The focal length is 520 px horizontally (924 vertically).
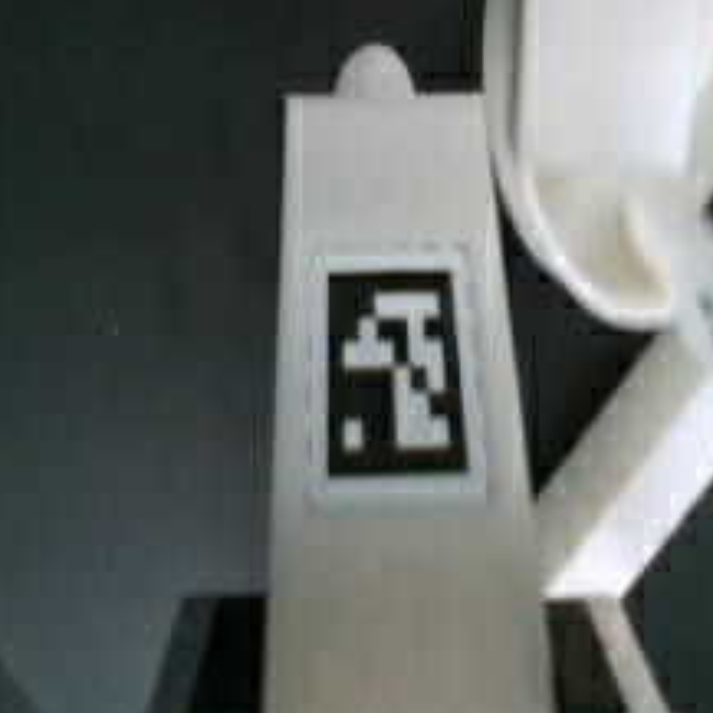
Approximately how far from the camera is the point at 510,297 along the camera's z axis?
0.656ft

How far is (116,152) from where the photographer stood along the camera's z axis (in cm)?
18.6

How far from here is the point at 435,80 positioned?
18.6 centimetres

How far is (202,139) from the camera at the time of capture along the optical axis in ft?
0.611

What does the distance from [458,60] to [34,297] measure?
0.162 m

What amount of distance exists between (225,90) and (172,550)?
0.105m

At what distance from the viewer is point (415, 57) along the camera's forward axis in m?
0.185

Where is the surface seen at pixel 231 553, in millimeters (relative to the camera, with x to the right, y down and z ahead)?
(-51, 46, 213)

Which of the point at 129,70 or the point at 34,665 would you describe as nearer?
the point at 129,70

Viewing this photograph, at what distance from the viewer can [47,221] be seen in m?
0.189

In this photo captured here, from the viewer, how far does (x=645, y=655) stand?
229mm

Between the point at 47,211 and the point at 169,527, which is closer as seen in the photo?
the point at 47,211

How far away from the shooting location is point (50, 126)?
18.4cm

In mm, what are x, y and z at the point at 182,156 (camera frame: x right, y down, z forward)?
(-62, -40, 187)

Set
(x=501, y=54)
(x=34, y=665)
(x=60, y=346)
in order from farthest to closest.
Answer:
1. (x=34, y=665)
2. (x=60, y=346)
3. (x=501, y=54)

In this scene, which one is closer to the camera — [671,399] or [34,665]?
[671,399]

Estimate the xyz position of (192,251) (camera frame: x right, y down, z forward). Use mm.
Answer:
(-61, -22, 193)

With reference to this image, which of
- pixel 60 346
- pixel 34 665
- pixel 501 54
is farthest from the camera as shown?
pixel 34 665

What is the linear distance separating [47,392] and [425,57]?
0.158 m

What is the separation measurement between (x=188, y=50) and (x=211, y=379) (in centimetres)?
6.8

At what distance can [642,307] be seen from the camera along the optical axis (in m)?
0.172

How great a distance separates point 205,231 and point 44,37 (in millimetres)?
64
